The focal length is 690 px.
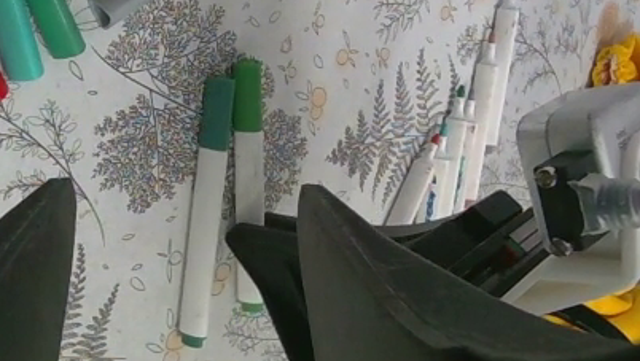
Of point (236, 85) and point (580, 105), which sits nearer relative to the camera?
point (580, 105)

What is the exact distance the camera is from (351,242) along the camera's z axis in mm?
110

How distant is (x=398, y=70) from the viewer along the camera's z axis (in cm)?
38.0

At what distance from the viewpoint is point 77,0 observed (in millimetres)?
227

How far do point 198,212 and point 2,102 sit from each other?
10.3 centimetres

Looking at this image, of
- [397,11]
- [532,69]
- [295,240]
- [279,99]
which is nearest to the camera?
[295,240]

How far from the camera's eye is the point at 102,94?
0.806 ft

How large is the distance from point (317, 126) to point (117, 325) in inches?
5.31

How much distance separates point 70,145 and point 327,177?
0.499 feet

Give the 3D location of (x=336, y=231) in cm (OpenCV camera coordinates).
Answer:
(0.2, 0.8, 11.7)

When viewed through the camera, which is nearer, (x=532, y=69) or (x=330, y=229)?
(x=330, y=229)

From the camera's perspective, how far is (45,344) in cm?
11.6

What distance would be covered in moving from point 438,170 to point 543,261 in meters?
0.189

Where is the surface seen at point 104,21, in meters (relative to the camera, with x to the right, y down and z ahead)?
(-0.076, -0.056, 0.230)

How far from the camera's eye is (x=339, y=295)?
0.112 metres

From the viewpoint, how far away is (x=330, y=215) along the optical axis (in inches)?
4.84

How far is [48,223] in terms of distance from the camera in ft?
0.378

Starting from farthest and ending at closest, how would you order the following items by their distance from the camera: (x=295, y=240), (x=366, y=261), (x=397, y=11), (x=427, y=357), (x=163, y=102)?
(x=397, y=11) > (x=295, y=240) > (x=163, y=102) > (x=366, y=261) > (x=427, y=357)

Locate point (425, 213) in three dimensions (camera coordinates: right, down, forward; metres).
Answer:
(0.062, 0.019, 0.434)

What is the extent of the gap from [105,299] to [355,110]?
0.162m

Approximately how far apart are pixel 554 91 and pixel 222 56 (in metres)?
0.326

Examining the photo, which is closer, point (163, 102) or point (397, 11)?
point (163, 102)

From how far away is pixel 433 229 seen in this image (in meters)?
0.252
